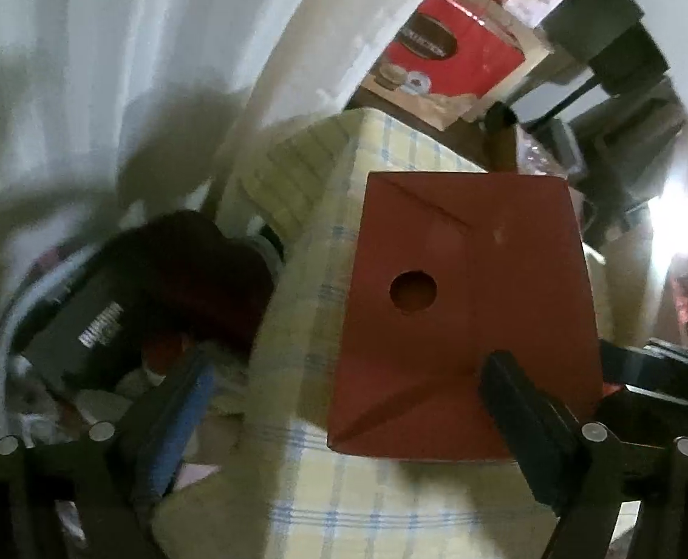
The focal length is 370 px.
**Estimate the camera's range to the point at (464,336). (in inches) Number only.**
5.1

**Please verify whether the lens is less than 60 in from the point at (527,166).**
yes

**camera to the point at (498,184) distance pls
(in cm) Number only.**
15.2

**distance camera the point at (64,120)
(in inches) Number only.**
6.4

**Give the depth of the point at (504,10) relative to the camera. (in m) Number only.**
0.498

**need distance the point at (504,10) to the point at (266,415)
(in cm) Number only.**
71.2

